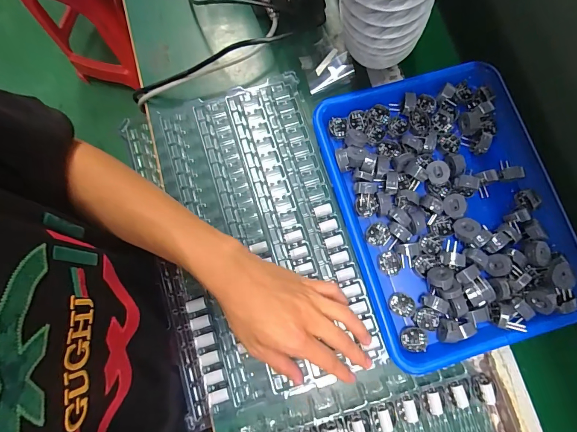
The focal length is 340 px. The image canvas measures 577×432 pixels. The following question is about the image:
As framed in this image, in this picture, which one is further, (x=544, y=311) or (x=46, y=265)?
(x=544, y=311)

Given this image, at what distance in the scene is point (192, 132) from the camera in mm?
438

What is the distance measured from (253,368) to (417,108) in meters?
0.371

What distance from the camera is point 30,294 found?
0.760ft

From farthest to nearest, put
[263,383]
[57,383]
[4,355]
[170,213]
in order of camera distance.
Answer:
[263,383] → [170,213] → [57,383] → [4,355]

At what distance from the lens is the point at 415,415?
352 mm

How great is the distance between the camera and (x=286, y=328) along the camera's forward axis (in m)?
0.292

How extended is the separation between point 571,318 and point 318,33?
455 millimetres

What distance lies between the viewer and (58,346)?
0.818 feet

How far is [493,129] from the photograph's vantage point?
0.426 metres

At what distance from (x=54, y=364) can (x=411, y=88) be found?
455mm

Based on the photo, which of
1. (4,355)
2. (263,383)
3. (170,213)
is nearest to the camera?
(4,355)

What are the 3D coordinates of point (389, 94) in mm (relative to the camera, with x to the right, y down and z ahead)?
(128, -153, 430)

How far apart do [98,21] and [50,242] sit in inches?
38.87

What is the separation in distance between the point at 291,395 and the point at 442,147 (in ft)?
1.137

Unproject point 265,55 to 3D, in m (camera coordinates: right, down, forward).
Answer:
(-0.030, -0.216, 0.466)

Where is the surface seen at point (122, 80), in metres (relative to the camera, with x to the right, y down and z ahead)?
(-0.584, -0.477, 1.240)

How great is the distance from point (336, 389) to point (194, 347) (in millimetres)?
164

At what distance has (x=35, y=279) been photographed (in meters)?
0.237

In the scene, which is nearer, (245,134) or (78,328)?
(78,328)

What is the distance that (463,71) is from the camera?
43.0 cm

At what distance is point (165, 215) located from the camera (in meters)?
0.333

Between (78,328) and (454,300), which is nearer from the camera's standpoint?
(78,328)
